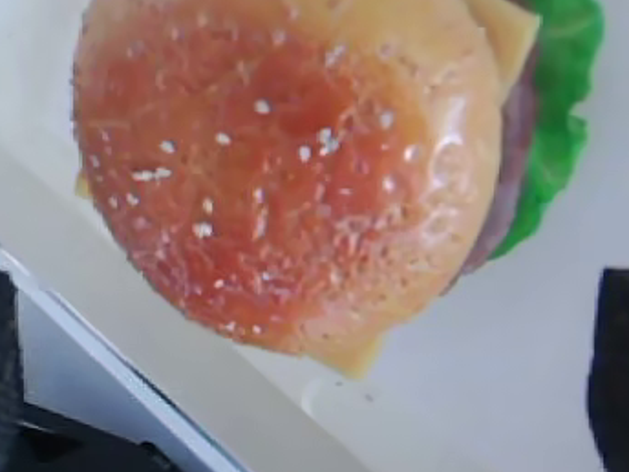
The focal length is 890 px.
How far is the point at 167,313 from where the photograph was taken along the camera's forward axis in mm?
286

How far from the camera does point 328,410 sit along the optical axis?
273mm

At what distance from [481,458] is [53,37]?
0.592 feet

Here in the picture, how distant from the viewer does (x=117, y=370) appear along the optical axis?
0.292 metres

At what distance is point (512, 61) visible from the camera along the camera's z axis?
16.6 cm

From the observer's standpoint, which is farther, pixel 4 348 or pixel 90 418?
pixel 90 418

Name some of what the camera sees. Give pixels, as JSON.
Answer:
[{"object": "bun", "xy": [267, 119]}]

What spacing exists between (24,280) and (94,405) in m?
0.344

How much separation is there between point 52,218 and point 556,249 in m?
0.164

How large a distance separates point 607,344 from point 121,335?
192mm

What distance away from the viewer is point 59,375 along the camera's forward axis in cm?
62.1

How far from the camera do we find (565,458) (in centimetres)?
24.1

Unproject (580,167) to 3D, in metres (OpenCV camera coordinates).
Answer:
(0.063, -0.016, 0.213)

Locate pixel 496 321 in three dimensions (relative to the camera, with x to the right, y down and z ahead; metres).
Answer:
(0.047, 0.022, 0.237)

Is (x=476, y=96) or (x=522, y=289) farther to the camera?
(x=522, y=289)

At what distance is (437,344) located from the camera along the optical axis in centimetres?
24.8

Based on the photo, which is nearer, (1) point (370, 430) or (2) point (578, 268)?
(2) point (578, 268)

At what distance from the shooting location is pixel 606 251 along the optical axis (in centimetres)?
21.7
